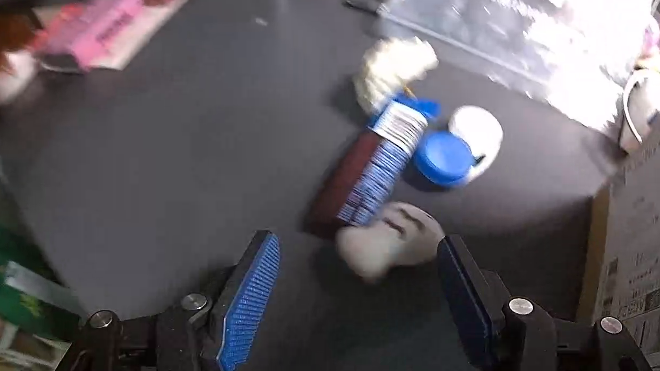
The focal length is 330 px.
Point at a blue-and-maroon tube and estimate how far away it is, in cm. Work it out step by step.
Pixel: (374, 164)
Opposite edges: (348, 150), (395, 181)
Size in the image = √((395 - 348)² + (181 - 150)²) = 56 px
Real size ≈ 2.9 cm
Depth = focal length · real size / size in the image = 330 · 2.9 / 56 = 17.1 cm
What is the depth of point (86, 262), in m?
0.137
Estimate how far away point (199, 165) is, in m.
0.182
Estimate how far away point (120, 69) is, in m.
0.244
